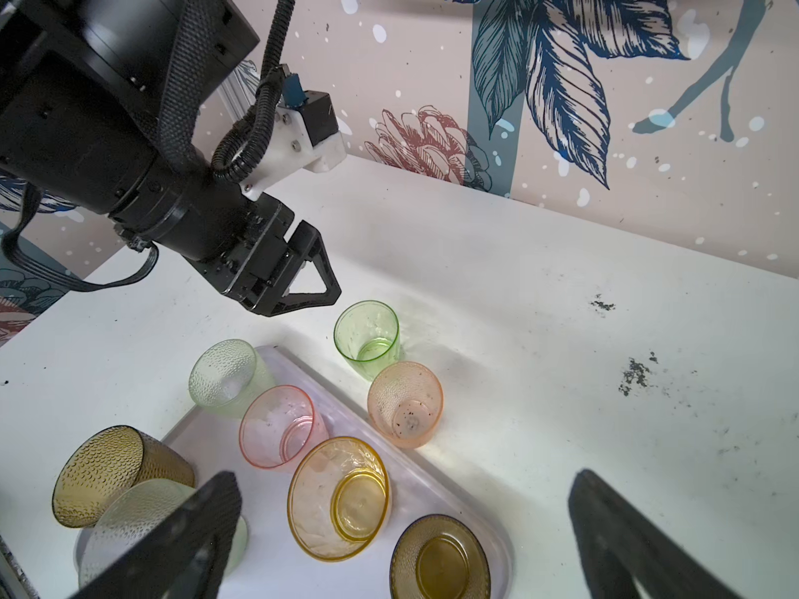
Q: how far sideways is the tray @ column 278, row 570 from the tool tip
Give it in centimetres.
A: left by 12.0 centimetres
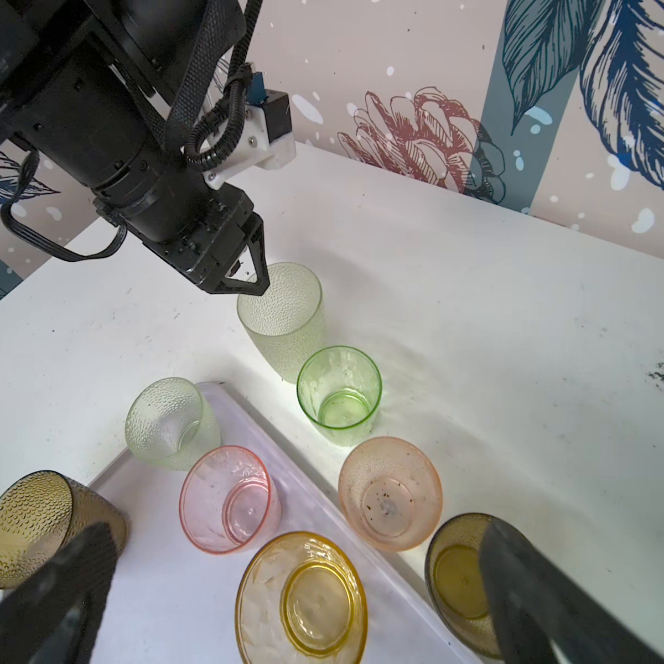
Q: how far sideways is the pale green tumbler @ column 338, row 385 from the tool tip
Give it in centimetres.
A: right by 4.6 centimetres
